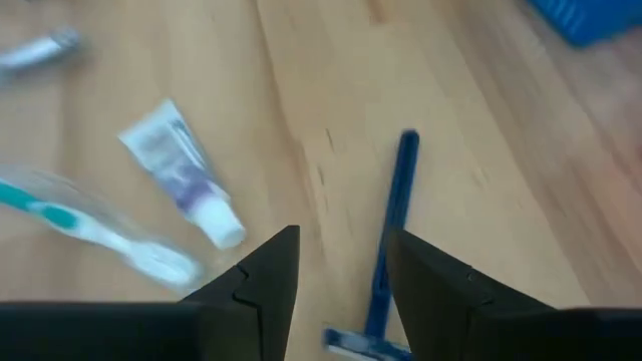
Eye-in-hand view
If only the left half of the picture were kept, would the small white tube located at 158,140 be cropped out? no
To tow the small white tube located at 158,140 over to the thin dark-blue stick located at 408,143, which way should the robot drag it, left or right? right
